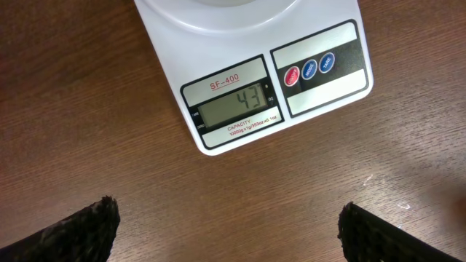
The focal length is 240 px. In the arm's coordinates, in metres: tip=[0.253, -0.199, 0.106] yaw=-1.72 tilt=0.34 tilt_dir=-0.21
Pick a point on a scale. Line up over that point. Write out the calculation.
Scale: at (320, 98)
Where the gripper would land: (229, 154)
Offset right in the picture: about 0.072 m
Offset up in the picture: about 0.050 m
Picture right, in the arm's axes = (cos(yaw), sin(yaw)) = (cos(-1.72), sin(-1.72)) = (-0.149, -0.989)
Picture up, in the arm's axes = (-sin(yaw), cos(yaw)) = (0.989, -0.149)
Move = offset right * picture right + offset up * picture up = 0.072 * (-0.149, -0.989) + 0.050 * (0.989, -0.149) = (0.039, -0.079) m
Goal = tip + move = (0.253, -0.199) + (0.039, -0.079) = (0.292, -0.278) m
Distance to move = sqrt(0.039^2 + (-0.079)^2) = 0.088 m
Already lined up (within 0.02 m)? 0.088 >= 0.02, so no
